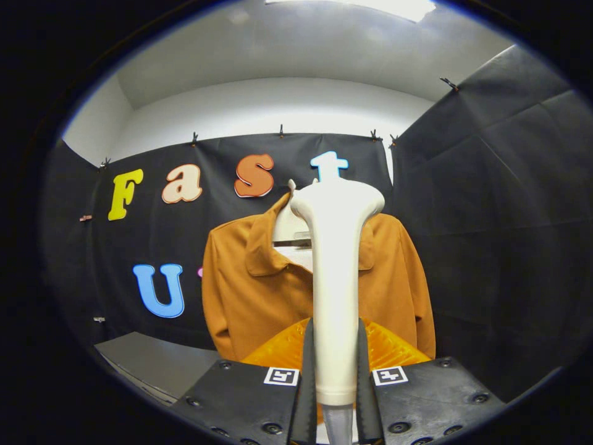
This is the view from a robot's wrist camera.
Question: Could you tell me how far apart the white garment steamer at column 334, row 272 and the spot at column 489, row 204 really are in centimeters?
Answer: 67.1 cm

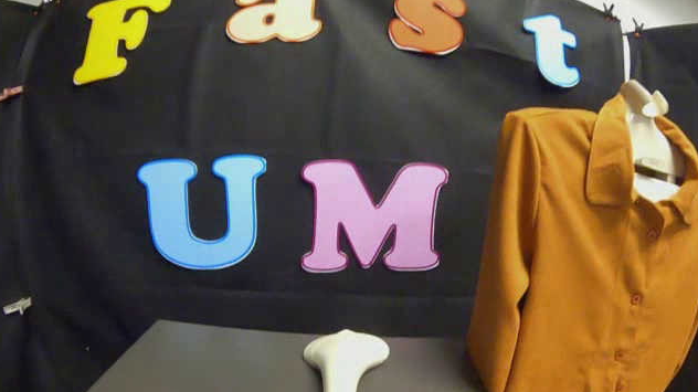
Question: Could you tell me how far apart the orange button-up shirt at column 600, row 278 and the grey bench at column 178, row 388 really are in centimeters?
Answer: 57.2 cm

